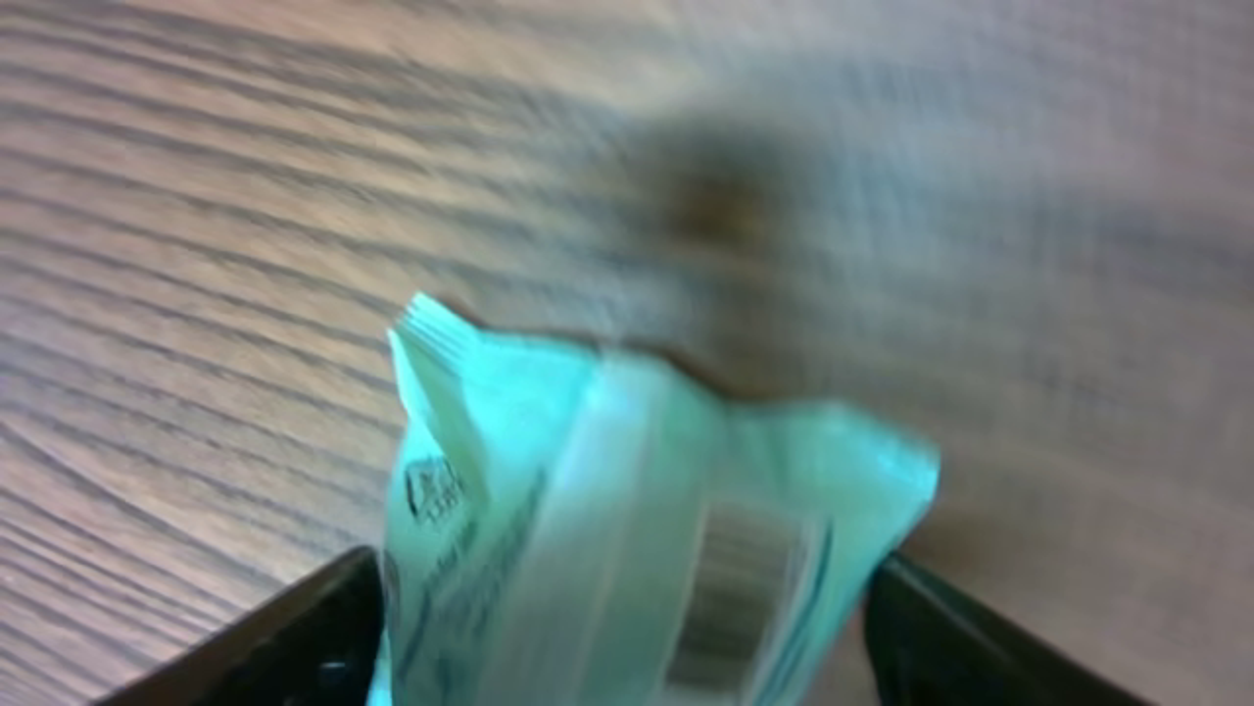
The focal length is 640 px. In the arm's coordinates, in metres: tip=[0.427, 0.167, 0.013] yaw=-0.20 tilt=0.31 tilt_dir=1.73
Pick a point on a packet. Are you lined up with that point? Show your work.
Packet: pixel (641, 532)
Going straight down, the gripper lands at: (627, 551)
Offset right in the picture ≈ 0.002 m
Offset up in the picture ≈ 0.004 m
Picture right, in the arm's axes = (cos(yaw), sin(yaw)) = (cos(-0.20), sin(-0.20)) = (0.980, -0.199)
Picture up, in the arm's axes = (-sin(yaw), cos(yaw)) = (0.199, 0.980)
Move = offset right × picture right + offset up × picture up = 0.002 × (0.980, -0.199) + 0.004 × (0.199, 0.980) = (0.003, 0.004) m
Target = tip + move = (0.427, 0.167) + (0.003, 0.004) = (0.430, 0.171) m
Length of the move = √(0.003² + 0.004²) = 0.005 m
Lined up (within 0.02 m)? 0.005 < 0.02, so yes
